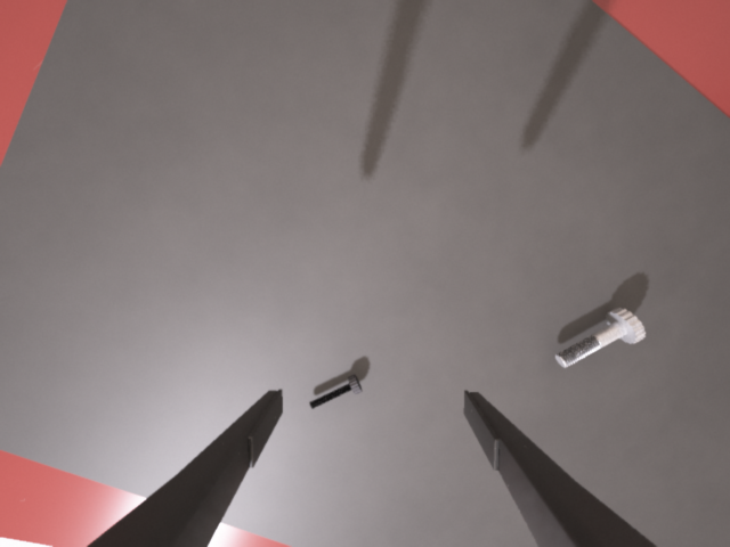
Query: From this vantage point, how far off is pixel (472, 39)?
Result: 19.8cm
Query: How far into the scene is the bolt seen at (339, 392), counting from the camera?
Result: 22.6cm
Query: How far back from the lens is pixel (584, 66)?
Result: 20.8cm
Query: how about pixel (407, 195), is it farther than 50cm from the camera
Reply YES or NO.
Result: NO
